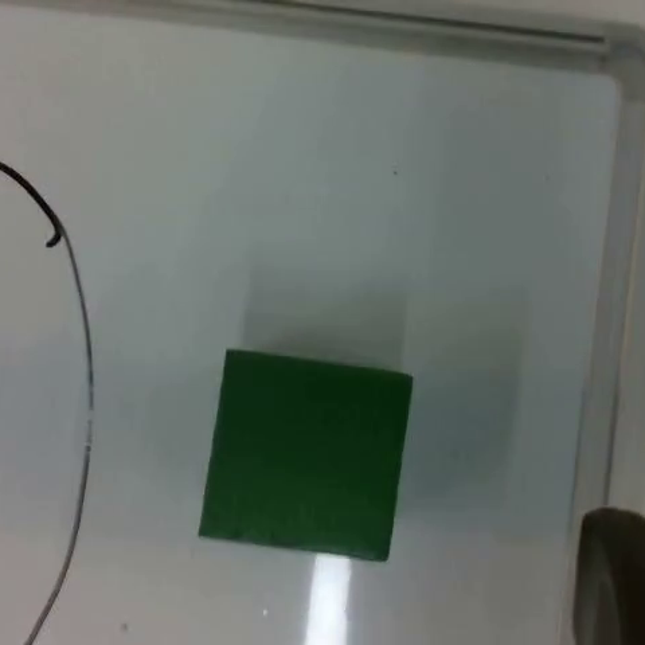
(1) Is the green cube @ (304,470) too wide for fingers limited to a 9 cm opening?
(A) No (B) Yes
Solution: (A) No
(2) Which way does the whiteboard @ (384,207) have to go in the picture to reach the green cube @ (304,470)? Up or down?
(A) down (B) up
Solution: (A) down
